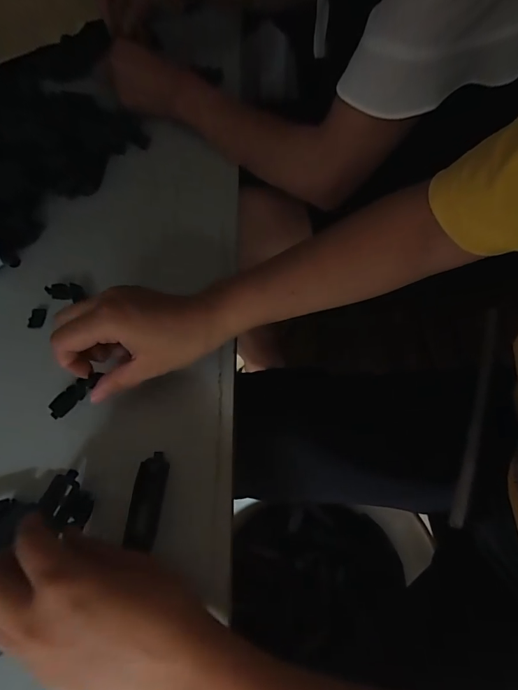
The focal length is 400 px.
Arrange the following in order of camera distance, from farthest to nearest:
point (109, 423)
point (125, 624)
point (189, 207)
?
point (189, 207), point (109, 423), point (125, 624)

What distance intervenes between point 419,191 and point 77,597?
349 millimetres

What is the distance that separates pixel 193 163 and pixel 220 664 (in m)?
0.483

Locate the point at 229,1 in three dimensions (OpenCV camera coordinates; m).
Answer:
(-0.047, -0.551, 0.706)

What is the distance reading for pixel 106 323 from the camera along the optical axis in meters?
0.277

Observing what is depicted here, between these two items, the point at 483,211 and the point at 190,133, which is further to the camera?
the point at 190,133

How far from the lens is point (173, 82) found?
0.499 m

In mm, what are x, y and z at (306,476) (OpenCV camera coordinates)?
(54, 151, 447)

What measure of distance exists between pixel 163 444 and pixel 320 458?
210mm

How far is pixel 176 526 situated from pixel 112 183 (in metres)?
0.396

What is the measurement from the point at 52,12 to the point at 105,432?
735 millimetres

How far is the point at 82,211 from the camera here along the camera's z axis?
471 millimetres

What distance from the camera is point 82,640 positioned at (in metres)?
0.181

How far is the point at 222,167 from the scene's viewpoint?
489 millimetres

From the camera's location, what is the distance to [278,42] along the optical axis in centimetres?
82.3

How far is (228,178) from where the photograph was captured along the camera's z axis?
48.5cm

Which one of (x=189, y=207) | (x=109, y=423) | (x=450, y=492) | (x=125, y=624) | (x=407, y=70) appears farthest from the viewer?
(x=189, y=207)

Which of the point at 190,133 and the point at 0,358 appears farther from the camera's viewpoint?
the point at 190,133

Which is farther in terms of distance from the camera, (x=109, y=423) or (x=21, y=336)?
(x=21, y=336)

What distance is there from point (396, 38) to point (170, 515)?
420mm

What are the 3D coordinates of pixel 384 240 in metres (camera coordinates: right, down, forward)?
(0.097, -0.080, 0.321)

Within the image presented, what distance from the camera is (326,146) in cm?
40.2

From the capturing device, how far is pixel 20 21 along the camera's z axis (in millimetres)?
709
